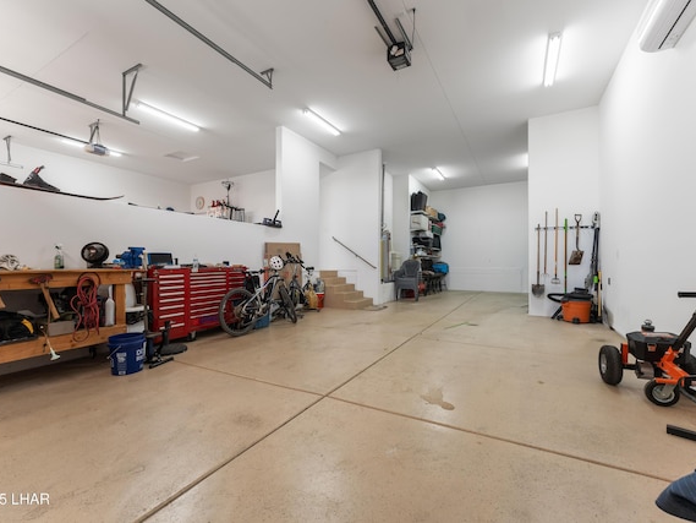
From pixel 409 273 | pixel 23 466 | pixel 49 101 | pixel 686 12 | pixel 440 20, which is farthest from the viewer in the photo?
pixel 409 273

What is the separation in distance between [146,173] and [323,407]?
975cm

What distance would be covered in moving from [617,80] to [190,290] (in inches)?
254

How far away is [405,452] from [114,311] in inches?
124

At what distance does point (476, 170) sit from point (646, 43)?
638 centimetres

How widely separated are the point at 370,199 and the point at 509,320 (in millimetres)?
3935

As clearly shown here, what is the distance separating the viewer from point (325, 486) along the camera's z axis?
51.7 inches

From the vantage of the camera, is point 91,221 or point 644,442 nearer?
point 644,442

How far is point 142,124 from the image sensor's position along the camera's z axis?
5795mm

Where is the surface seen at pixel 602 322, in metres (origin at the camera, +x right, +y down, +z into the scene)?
(4.15, 1.00, 4.72)

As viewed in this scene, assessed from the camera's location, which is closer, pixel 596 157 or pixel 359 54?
pixel 359 54

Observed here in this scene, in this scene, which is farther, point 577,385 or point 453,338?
point 453,338

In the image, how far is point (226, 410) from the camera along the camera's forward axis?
6.58ft

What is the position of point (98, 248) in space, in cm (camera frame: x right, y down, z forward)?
(-268, -14, 322)

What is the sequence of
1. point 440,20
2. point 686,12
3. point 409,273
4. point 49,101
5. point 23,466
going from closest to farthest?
1. point 23,466
2. point 686,12
3. point 440,20
4. point 49,101
5. point 409,273

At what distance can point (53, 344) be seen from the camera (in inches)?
102

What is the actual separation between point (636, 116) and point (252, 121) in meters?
5.87

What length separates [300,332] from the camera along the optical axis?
4311 mm

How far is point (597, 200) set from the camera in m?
5.06

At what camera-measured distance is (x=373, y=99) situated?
499 cm

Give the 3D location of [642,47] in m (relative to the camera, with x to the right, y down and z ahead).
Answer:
(2.70, -1.96, 2.64)

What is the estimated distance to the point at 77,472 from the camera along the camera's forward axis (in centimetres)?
143

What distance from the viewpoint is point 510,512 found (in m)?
1.15
